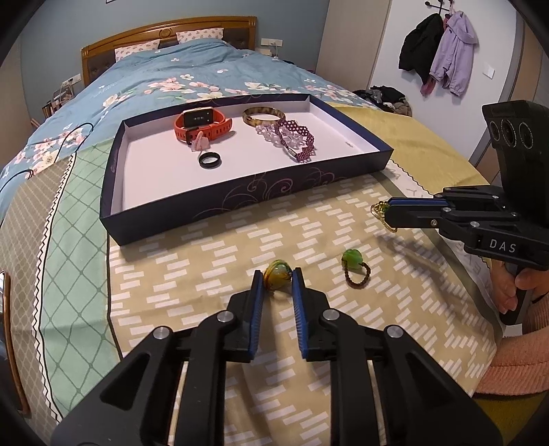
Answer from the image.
- delta depth the blue floral duvet at (191, 79) vs the dark box tray at (220, 202)? No need to be exact. Don't use digits.
- Fifty-one centimetres
- Looking at this photo, what's the depth of the green stone at (378, 209)? No need to be exact. Don't use digits.
- Fifteen centimetres
- What distance separates the spot at pixel (255, 379) from the spot at pixel (411, 278)? No need to be exact. Don't use digits.
- Fourteen centimetres
- Under 28 centimetres from the camera, the patterned blanket at (206, 308)? Write 1 for yes and 0 for no.
- 1
